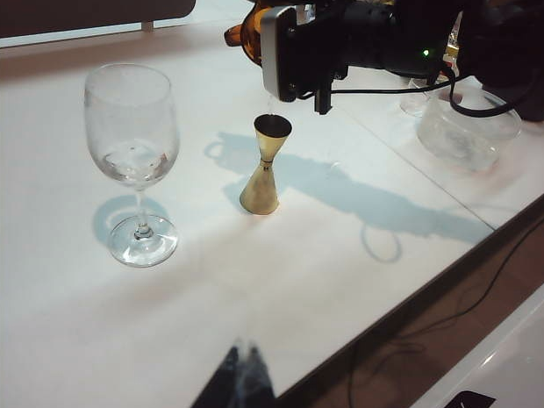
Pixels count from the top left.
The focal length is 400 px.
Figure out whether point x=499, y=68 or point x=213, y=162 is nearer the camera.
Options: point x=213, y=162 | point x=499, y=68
point x=499, y=68
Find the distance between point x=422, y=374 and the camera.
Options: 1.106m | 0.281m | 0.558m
1.106m
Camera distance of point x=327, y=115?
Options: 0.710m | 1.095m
0.710m
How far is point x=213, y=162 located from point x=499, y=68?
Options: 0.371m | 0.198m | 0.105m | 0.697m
0.371m
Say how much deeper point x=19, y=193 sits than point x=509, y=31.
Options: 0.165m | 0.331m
0.165m
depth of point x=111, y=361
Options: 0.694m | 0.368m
0.368m
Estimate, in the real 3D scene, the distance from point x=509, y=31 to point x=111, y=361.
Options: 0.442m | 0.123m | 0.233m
0.442m
